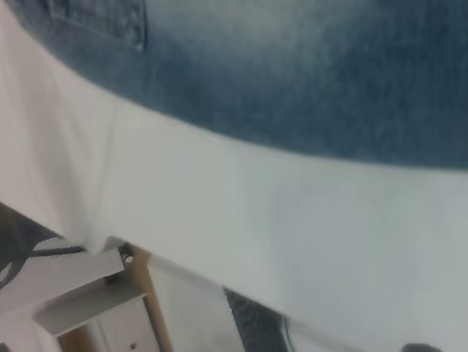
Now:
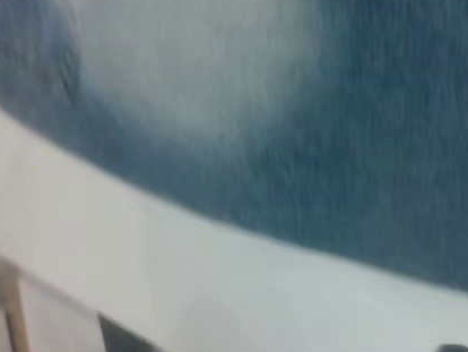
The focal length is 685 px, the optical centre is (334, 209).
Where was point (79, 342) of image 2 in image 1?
[212, 320]
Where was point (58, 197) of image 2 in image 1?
[152, 161]
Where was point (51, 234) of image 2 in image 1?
[152, 202]
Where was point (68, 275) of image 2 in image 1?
[174, 242]
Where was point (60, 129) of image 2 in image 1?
[140, 84]
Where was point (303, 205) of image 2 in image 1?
[404, 110]
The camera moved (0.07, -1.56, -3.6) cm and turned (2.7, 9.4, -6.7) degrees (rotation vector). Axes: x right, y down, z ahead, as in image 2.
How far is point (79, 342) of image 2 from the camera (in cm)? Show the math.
In image 1: (212, 320)
Lens distortion: small
With the camera's turn undone = (212, 320) rotated by (-2.7, -9.4, 6.7) degrees = (75, 337)
Parallax in y = 337 - 342 = -5 px, too small to triangulate
Depth: about 124.2 cm
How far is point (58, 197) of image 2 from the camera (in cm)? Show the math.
In image 1: (152, 161)
Lens distortion: small
With the camera's turn undone = (152, 161) rotated by (-2.7, -9.4, 6.7) degrees = (32, 163)
Parallax in y = 163 - 197 = -34 px
Pixels from centre = 163 - 209 = -46 px
Depth = (focal length * move down - pixels from centre * move ahead) / parallax = (685 * (-1.56) - (-46) * (-3.6)) / (-34) = (-1068.6 - 165.6) / (-34) = -1234.2 / (-34) = 36.3 cm
